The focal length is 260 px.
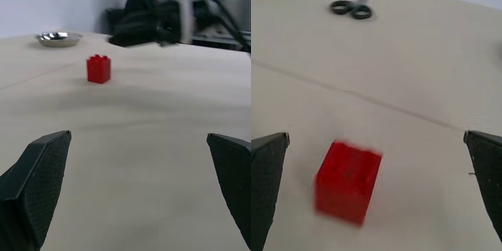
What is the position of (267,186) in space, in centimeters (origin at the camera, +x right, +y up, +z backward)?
(-3.4, -1.9, -7.8)

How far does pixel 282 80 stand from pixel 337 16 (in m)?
0.194

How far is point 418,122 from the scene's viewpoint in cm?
24.2

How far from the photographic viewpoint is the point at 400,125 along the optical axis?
0.235 m

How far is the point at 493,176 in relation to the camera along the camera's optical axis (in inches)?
3.31

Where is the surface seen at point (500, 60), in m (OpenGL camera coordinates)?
(0.178, 0.093, -0.376)

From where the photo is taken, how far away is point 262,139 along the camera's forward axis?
0.086 meters

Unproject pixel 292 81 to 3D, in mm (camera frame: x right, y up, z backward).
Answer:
(-88, 46, -265)

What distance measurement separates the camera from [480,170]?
93mm

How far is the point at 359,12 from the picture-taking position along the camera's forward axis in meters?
0.430

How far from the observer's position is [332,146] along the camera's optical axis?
0.155m

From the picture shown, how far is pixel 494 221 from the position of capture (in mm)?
83

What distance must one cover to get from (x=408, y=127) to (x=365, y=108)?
0.045m

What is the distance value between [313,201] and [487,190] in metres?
0.110

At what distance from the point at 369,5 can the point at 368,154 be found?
0.385 metres

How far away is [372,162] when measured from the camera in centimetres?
15.1
